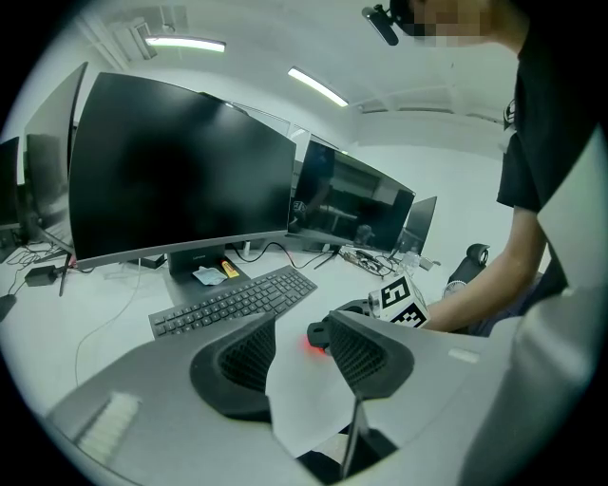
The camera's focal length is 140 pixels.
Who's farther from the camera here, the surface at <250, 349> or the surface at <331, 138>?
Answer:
the surface at <331, 138>
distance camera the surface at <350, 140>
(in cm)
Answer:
approximately 320.7 cm
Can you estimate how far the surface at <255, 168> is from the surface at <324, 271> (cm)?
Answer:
approximately 45.5 cm
